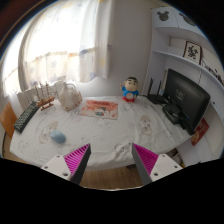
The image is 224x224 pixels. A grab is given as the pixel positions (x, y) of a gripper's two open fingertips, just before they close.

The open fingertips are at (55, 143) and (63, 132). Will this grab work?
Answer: Yes

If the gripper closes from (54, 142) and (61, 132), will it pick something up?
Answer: Yes

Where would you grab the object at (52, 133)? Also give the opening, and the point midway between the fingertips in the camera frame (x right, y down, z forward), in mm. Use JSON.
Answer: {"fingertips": [[53, 142], [63, 132]], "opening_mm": 82, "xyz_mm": [-287, 139, 390]}

